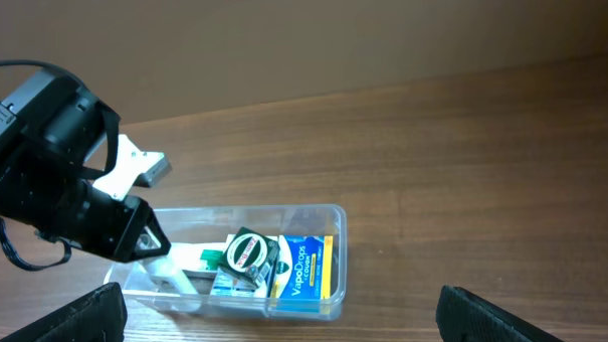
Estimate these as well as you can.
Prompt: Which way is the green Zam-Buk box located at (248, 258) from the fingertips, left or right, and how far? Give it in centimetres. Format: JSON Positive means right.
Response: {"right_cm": -5.6}

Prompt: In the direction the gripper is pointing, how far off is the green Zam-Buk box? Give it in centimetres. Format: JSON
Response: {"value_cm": 27.9}

